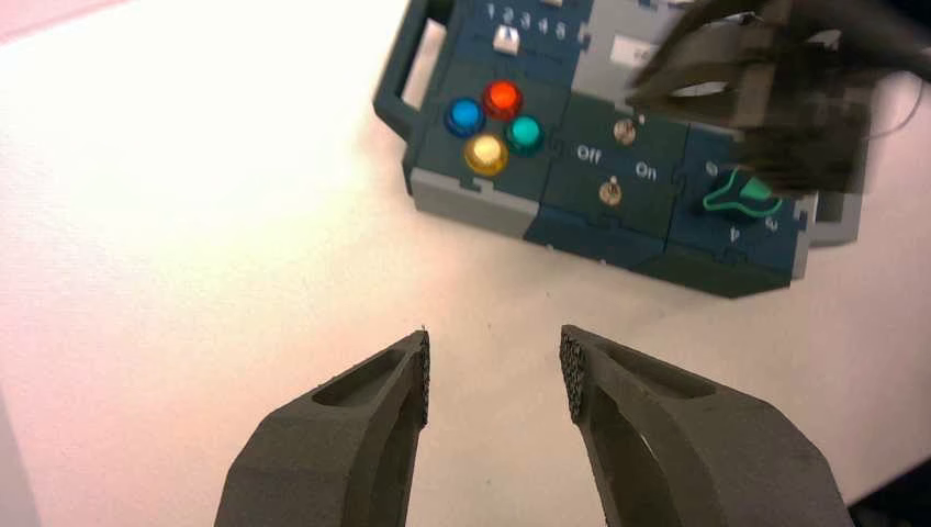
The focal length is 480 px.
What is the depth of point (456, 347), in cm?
42.1
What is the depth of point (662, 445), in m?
0.081
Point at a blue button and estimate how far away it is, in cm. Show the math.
Position in the image: (463, 115)
Edges: (456, 100), (471, 135)
Size in pixels = √((471 − 456)² + (135 − 100)²) = 38 px
Real size ≈ 2.9 cm
Distance from the camera = focal length × real size ÷ size in pixels = 480 × 2.9 ÷ 38 = 36.6 cm
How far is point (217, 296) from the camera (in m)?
0.422
